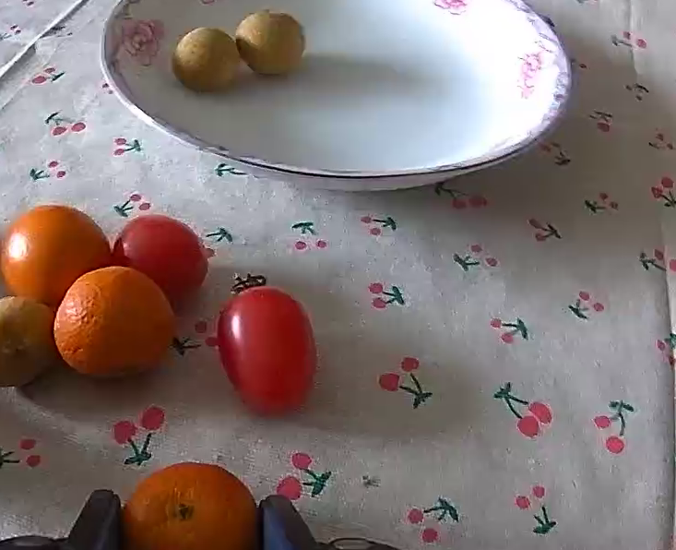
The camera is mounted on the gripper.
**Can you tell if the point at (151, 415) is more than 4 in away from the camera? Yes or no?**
Yes.

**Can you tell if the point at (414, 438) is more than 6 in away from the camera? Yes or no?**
Yes.

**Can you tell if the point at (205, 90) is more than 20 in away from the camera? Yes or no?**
No.

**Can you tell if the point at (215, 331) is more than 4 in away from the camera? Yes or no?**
Yes.

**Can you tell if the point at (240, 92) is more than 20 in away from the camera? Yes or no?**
No.

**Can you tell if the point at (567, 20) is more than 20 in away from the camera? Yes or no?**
No.

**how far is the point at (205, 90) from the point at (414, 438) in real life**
Approximately 6.2 in.

